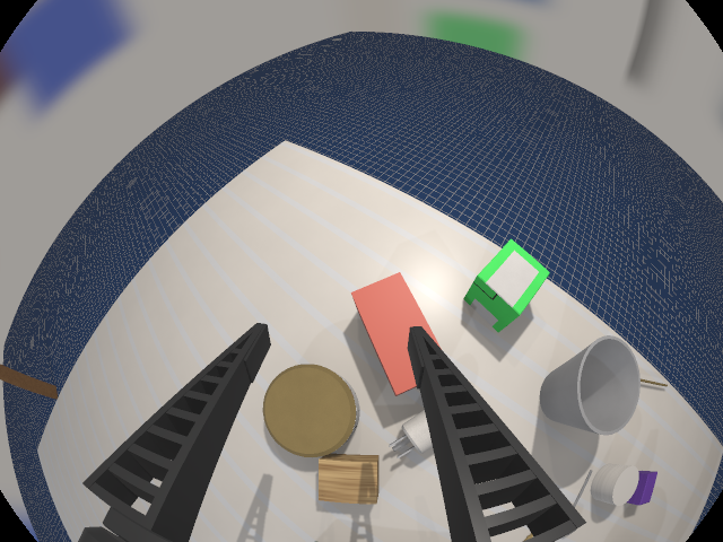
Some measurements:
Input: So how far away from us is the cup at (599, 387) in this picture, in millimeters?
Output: 166 mm
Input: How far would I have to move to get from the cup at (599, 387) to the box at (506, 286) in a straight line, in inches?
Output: 6.1 in
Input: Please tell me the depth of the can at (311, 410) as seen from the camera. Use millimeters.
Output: 196 mm
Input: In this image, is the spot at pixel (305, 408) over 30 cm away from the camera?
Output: Nope
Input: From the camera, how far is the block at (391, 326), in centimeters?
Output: 21.3 cm
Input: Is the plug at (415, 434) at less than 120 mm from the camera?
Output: Nope
